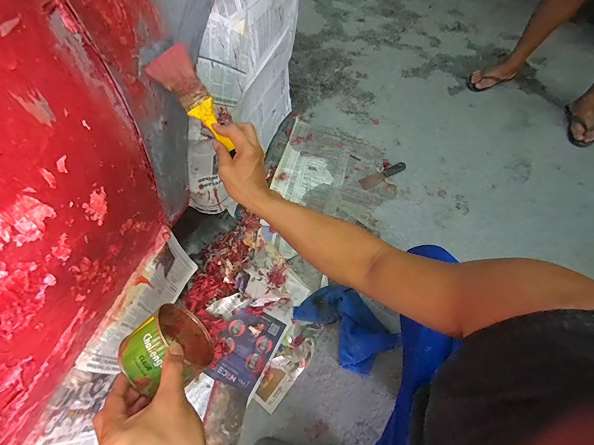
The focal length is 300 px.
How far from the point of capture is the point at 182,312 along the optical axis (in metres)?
0.433

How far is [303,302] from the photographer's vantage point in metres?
0.858

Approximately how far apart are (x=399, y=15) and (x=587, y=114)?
3.713 feet

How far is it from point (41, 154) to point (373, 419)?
2.796ft

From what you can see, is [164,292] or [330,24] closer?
[164,292]

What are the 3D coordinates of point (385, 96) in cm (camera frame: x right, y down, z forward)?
(41.0, -58.9, 138.1)

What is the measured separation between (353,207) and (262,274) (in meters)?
0.428

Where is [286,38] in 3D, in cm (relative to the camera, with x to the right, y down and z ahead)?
(-3.4, -59.2, 95.1)

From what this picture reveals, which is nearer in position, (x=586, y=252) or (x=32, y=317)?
(x=32, y=317)

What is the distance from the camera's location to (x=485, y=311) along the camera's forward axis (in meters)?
0.251

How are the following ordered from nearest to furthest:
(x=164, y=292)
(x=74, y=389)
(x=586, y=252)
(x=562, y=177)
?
1. (x=74, y=389)
2. (x=164, y=292)
3. (x=586, y=252)
4. (x=562, y=177)

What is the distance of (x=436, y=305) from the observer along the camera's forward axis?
0.311m

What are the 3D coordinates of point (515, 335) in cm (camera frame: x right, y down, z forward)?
(16.5, 8.5, 22.4)

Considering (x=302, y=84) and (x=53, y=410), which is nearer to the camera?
(x=53, y=410)

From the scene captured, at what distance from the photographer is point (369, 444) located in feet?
2.365

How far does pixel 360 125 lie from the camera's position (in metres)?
1.273

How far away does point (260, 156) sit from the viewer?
18.57 inches

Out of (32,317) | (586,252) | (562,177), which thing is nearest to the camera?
(32,317)

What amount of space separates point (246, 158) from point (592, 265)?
1.208m

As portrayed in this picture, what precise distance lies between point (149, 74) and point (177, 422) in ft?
1.472

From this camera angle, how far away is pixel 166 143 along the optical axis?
1.726ft

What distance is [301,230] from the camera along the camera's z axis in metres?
0.459

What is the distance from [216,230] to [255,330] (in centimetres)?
35.9
